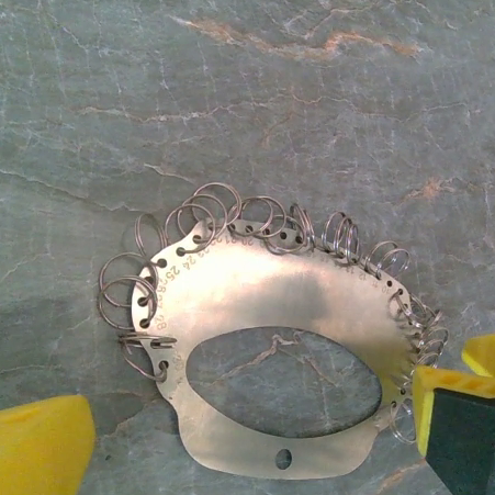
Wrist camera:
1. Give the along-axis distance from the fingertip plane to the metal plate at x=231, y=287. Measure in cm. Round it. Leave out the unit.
11
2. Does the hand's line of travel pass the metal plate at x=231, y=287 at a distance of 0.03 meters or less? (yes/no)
No.
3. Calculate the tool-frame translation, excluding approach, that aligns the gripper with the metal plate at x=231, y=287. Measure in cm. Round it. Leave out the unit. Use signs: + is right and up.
-3, -3
